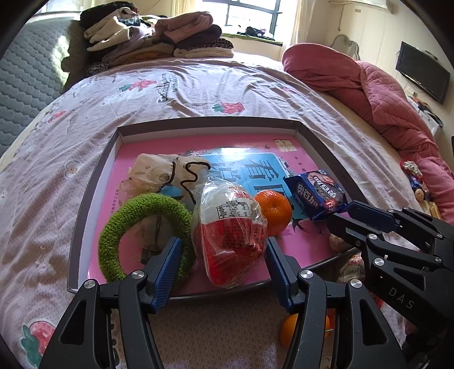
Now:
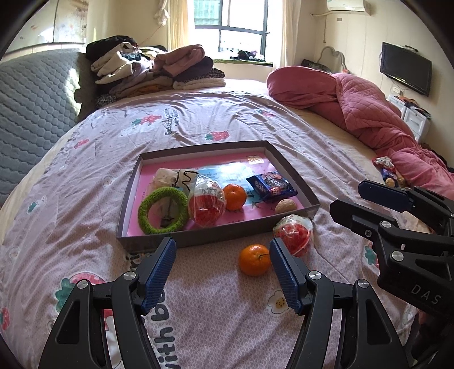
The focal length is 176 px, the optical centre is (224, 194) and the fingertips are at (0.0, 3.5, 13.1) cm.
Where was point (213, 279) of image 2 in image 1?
[237, 361]
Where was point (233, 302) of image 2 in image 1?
out of view
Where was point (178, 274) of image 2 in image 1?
[178, 354]
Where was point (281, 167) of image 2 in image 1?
[324, 163]
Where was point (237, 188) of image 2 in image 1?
[280, 201]
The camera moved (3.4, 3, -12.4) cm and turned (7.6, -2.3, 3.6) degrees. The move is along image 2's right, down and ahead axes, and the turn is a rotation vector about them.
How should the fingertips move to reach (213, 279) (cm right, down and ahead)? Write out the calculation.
Match in image 1: (237, 361)
Lens distortion: too large to triangulate
Depth by eye ≈ 19.1 cm
Right of the camera ≈ -1.3 cm
Down from the camera ≈ 10.1 cm
From the fingertips = (right, down, depth) − fingertips = (-1.3, 10.1, 19.1) − (0.0, 3.5, 13.1) = (-1.3, 6.6, 6.0) cm
If I closed now, would that point be between the fingertips? no
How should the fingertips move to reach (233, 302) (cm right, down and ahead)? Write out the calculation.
Match in image 1: out of view, so can't triangulate
Depth by eye ≈ 17.0 cm
Right of the camera ≈ 1.0 cm
Down from the camera ≈ 12.1 cm
From the fingertips = (right, down, depth) − fingertips = (1.0, 12.1, 17.0) − (0.0, 3.5, 13.1) = (1.0, 8.6, 3.9) cm
If I closed now, would that point be between the fingertips? no
